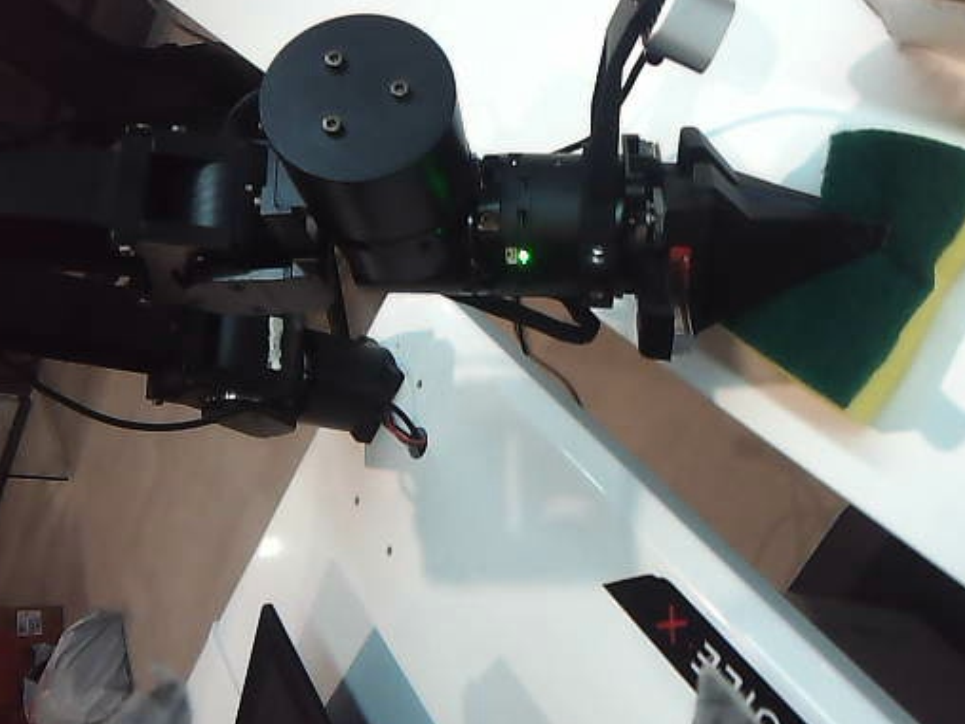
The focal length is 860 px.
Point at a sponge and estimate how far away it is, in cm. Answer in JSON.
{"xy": [844, 331], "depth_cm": 31.7}
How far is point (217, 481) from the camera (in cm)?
260.4
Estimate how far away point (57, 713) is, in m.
2.825
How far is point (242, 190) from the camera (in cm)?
29.1
